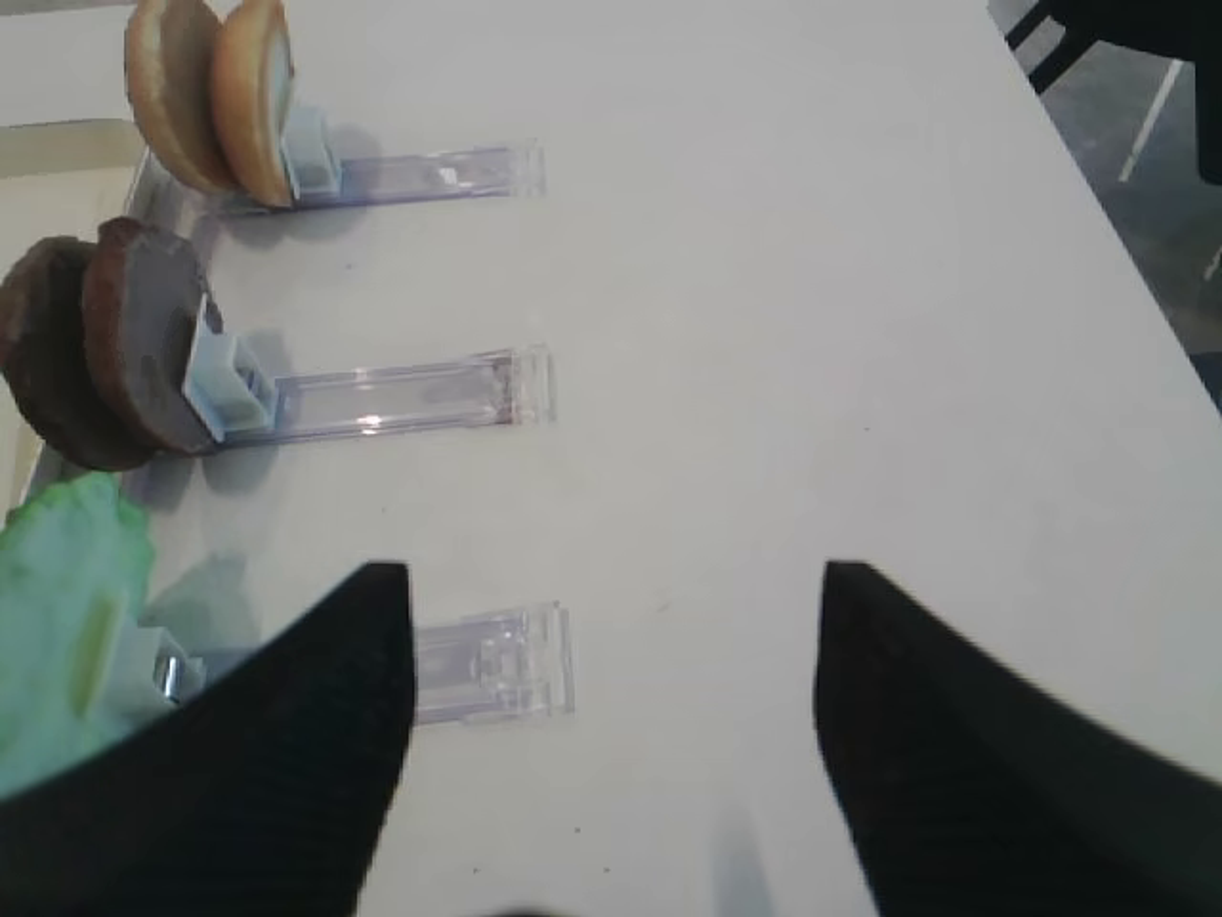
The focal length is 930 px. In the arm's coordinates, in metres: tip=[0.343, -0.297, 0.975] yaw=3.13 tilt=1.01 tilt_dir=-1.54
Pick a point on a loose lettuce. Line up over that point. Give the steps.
Loose lettuce: pixel (67, 612)
Where the gripper would land: (652, 904)
Gap right in the image: about -0.172 m
Gap up in the image: about 0.069 m
Image right, in the arm's axes = (cos(yaw), sin(yaw)) = (cos(3.13), sin(3.13)) = (-1.000, 0.012)
Image up, in the arm's axes = (-sin(yaw), cos(yaw)) = (-0.012, -1.000)
Move = gap right * image right + gap up * image up = -0.172 * (-1.000, 0.012) + 0.069 * (-0.012, -1.000) = (0.171, -0.071) m
New position = tip + move = (0.343, -0.297) + (0.171, -0.071) = (0.514, -0.368) m
Distance to move = sqrt(0.171^2 + (-0.071)^2) = 0.185 m
Lined up to begin with (within 0.02 m)? 0.185 >= 0.02, so no
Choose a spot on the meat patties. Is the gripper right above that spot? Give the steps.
Meat patties: pixel (115, 344)
Where the gripper would land: (652, 904)
Gap right in the image: about -0.176 m
Gap up in the image: about 0.158 m
Image right, in the arm's axes = (cos(yaw), sin(yaw)) = (cos(3.13), sin(3.13)) = (-1.000, 0.012)
Image up, in the arm's axes = (-sin(yaw), cos(yaw)) = (-0.012, -1.000)
Move = gap right * image right + gap up * image up = -0.176 * (-1.000, 0.012) + 0.158 * (-0.012, -1.000) = (0.174, -0.160) m
New position = tip + move = (0.343, -0.297) + (0.174, -0.160) = (0.517, -0.457) m
Distance to move = sqrt(0.174^2 + (-0.160)^2) = 0.236 m
Lined up (within 0.02 m)? 0.236 >= 0.02, so no
